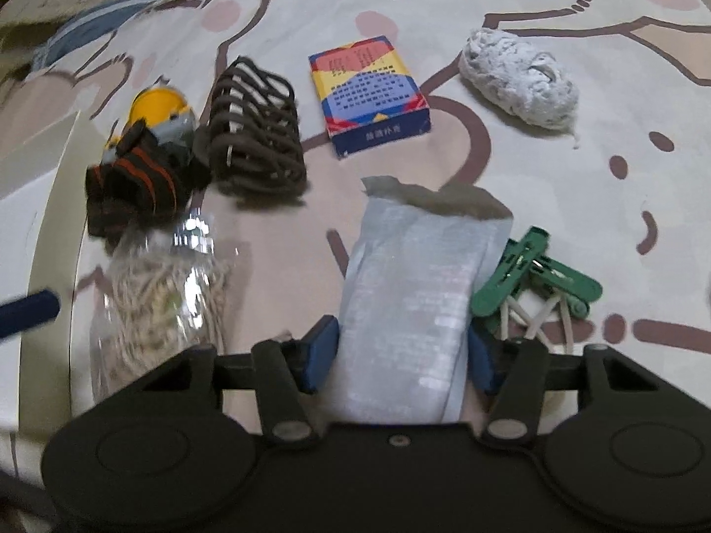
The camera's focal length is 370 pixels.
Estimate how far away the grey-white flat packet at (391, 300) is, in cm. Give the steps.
Physical size ≈ 4.7 cm
Endpoints: (343, 291), (469, 315)
Size in pixels = √((469 - 343)² + (315 - 291)²) = 128 px
Depth = focal length · physical size / size in pixels = 370 · 4.7 / 128 = 13.6 cm
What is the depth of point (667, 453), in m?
0.041
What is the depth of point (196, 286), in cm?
18.2
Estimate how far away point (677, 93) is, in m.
0.204
